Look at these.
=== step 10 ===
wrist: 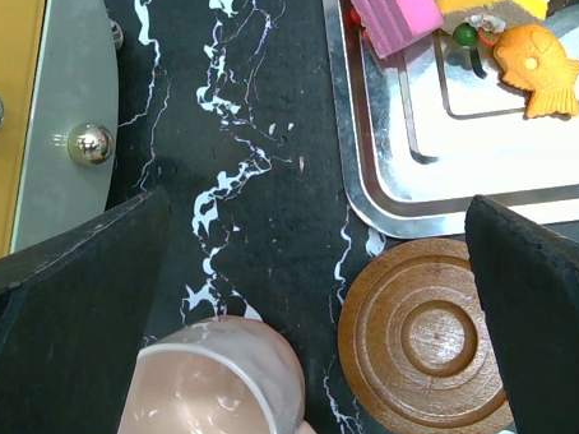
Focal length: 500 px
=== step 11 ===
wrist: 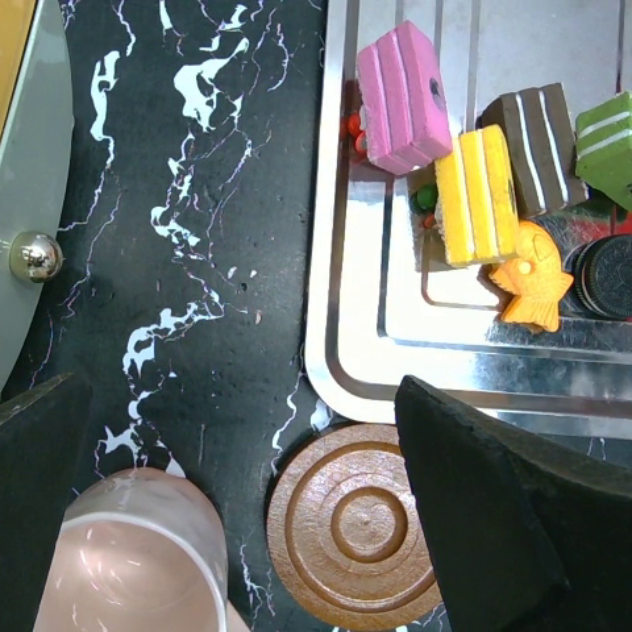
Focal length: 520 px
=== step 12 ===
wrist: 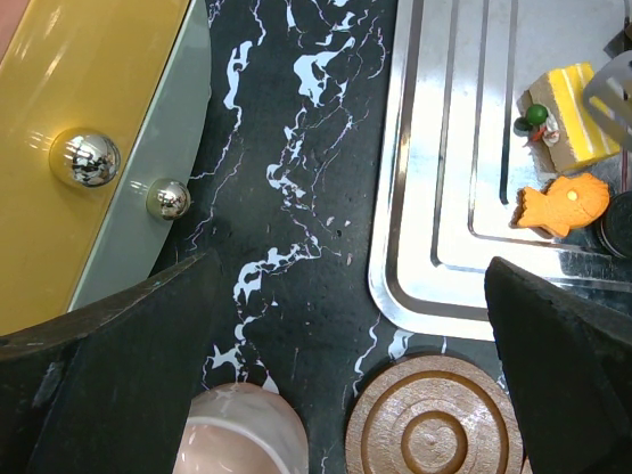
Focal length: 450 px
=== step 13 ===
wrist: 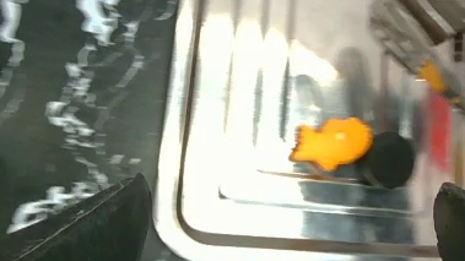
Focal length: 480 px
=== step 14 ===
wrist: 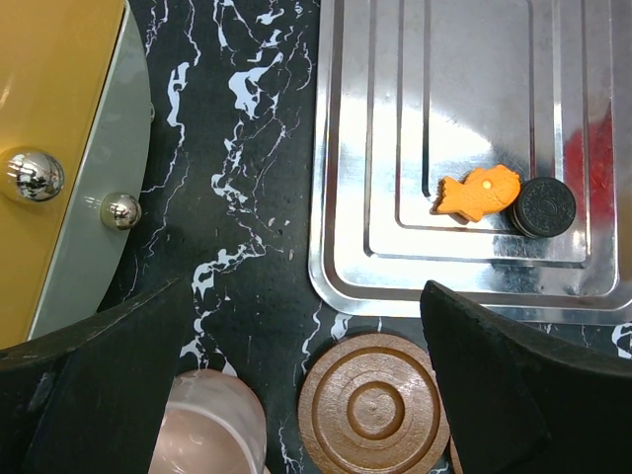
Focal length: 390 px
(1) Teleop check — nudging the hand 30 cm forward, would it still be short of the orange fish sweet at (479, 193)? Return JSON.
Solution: {"estimate": false}
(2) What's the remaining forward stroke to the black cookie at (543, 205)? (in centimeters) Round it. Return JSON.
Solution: {"estimate_cm": 12}
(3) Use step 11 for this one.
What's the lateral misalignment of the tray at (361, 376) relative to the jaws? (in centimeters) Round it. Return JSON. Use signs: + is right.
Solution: {"right_cm": 6}
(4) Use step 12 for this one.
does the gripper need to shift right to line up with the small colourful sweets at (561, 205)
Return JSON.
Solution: {"estimate": true}
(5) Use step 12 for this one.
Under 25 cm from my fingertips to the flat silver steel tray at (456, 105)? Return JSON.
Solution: {"estimate": true}
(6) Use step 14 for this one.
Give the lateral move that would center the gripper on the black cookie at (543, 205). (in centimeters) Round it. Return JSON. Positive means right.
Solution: {"right_cm": 17}
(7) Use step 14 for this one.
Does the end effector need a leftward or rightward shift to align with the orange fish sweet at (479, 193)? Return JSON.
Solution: {"estimate": "right"}
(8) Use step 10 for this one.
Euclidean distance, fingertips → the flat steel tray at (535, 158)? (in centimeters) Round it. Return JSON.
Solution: {"estimate_cm": 19}
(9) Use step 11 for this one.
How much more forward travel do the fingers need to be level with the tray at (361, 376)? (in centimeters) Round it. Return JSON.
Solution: {"estimate_cm": 8}
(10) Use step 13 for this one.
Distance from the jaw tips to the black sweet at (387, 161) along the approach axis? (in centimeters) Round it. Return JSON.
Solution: {"estimate_cm": 15}
